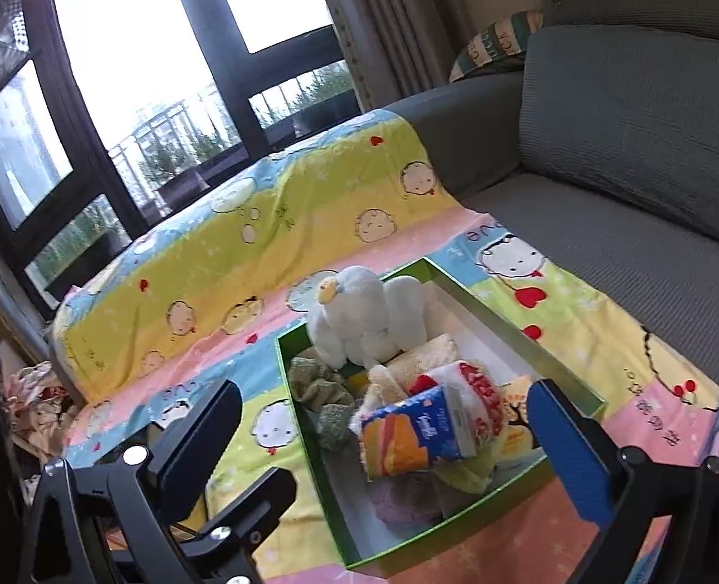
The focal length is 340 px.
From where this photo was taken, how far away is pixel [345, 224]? 0.632 metres.
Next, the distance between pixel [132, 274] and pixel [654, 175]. 0.983 metres.
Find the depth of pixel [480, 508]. 0.164 metres.
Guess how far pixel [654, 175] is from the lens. 0.359 metres.
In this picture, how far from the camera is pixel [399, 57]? 0.944 metres.
